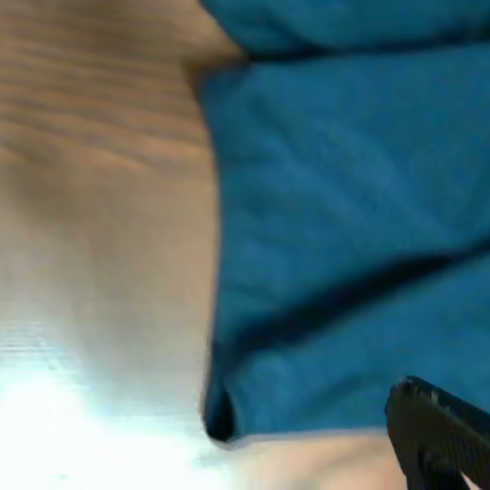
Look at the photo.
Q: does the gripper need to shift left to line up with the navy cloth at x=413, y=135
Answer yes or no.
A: No
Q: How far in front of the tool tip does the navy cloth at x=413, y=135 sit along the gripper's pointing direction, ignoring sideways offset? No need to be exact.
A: 10 inches
